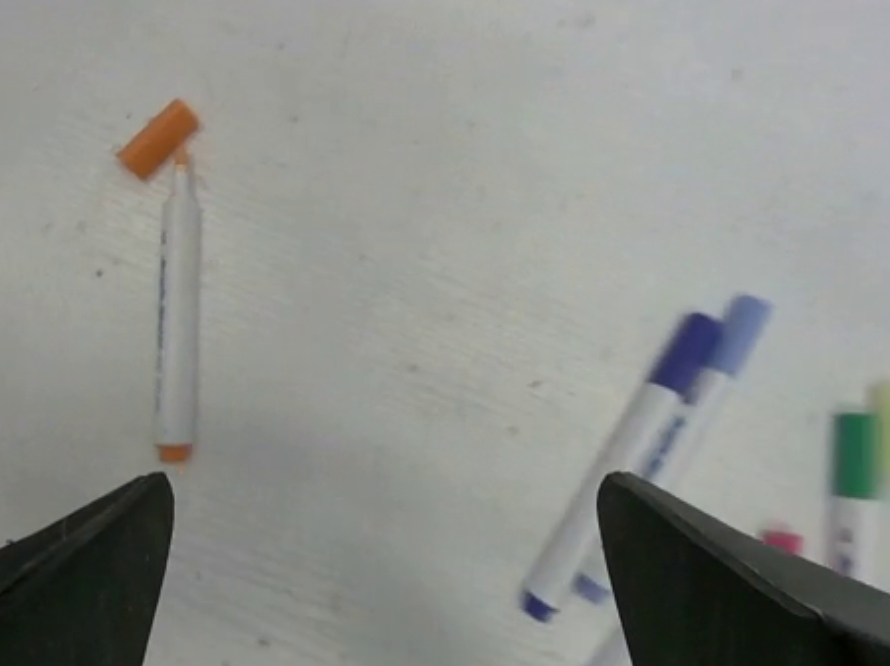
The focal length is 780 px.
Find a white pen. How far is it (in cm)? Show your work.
Location: (183, 217)
Endpoints: (174, 463), (182, 147)
Apparent size = sqrt((182 - 174)**2 + (463 - 147)**2) = 316 px
Physical size ~ 11.2 cm
Depth = focal length * physical size / apparent size = 780 * 11.2 / 316 = 27.6 cm
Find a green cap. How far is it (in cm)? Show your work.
Location: (853, 429)
Endpoints: (855, 413), (855, 498)
Apparent size = 498 - 413 = 85 px
Physical size ~ 3.0 cm
Depth = focal length * physical size / apparent size = 780 * 3.0 / 85 = 27.5 cm
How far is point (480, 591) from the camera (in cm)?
27.7
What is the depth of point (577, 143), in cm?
28.5
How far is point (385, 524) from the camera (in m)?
0.278
